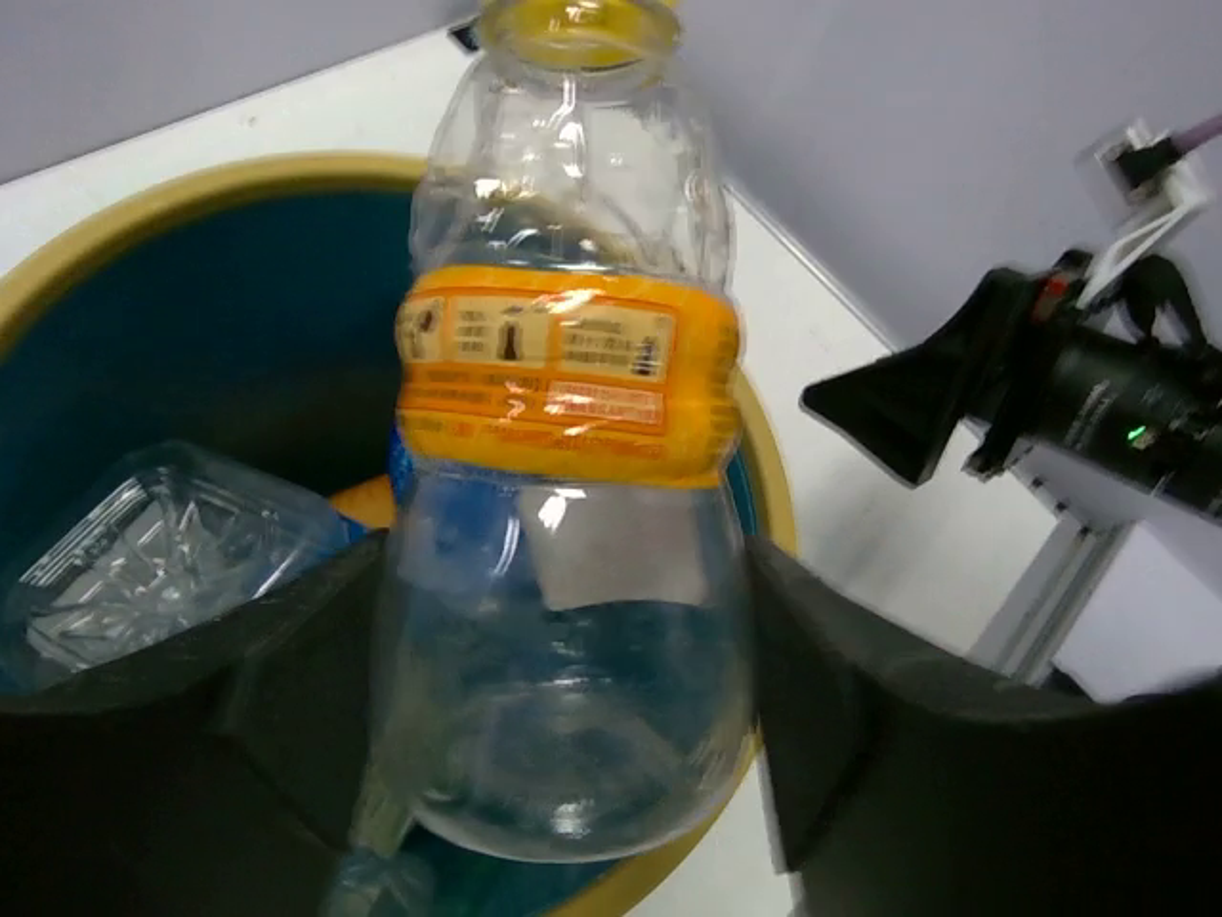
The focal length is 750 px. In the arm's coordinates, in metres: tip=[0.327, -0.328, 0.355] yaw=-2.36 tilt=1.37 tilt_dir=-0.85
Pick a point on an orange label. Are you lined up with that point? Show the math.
Orange label: pixel (579, 377)
Going straight down, the gripper lands at: (569, 550)
Gap right in the picture: about -0.012 m
Gap up in the picture: about 0.005 m
Picture right, in the arm's axes = (cos(yaw), sin(yaw)) = (cos(-2.36), sin(-2.36)) = (-0.710, -0.704)
Picture up, in the arm's axes = (-sin(yaw), cos(yaw)) = (0.704, -0.710)
Move = gap right * picture right + gap up * picture up = -0.012 * (-0.710, -0.704) + 0.005 * (0.704, -0.710) = (0.012, 0.005) m
Goal = tip + move = (0.327, -0.328) + (0.012, 0.005) = (0.339, -0.323) m
Length of the move = sqrt(0.012^2 + 0.005^2) = 0.013 m
Lined up (within 0.02 m)? 0.013 < 0.02, so yes
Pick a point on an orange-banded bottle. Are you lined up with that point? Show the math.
Orange-banded bottle: pixel (562, 682)
Going straight down, the gripper lands at: (569, 550)
Gap right in the picture: about -0.007 m
Gap up in the picture: about -0.031 m
Picture right, in the arm's axes = (cos(yaw), sin(yaw)) = (cos(-2.36), sin(-2.36)) = (-0.710, -0.704)
Picture up, in the arm's axes = (-sin(yaw), cos(yaw)) = (0.704, -0.710)
Move = gap right * picture right + gap up * picture up = -0.007 * (-0.710, -0.704) + (-0.031) * (0.704, -0.710) = (-0.017, 0.027) m
Goal = tip + move = (0.327, -0.328) + (-0.017, 0.027) = (0.310, -0.301) m
Length of the move = sqrt((-0.017)^2 + 0.027^2) = 0.032 m
Lined up (within 0.02 m)? 0.032 >= 0.02, so no
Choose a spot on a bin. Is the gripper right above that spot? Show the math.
Bin: pixel (214, 314)
Going straight down, the gripper lands at: (569, 550)
Gap right in the picture: about -0.106 m
Gap up in the picture: about 0.115 m
Picture right, in the arm's axes = (cos(yaw), sin(yaw)) = (cos(-2.36), sin(-2.36)) = (-0.710, -0.704)
Picture up, in the arm's axes = (-sin(yaw), cos(yaw)) = (0.704, -0.710)
Move = gap right * picture right + gap up * picture up = -0.106 * (-0.710, -0.704) + 0.115 * (0.704, -0.710) = (0.156, -0.007) m
Goal = tip + move = (0.327, -0.328) + (0.156, -0.007) = (0.483, -0.335) m
Length of the move = sqrt(0.156^2 + (-0.007)^2) = 0.156 m
Lined up (within 0.02 m)? 0.156 >= 0.02, so no
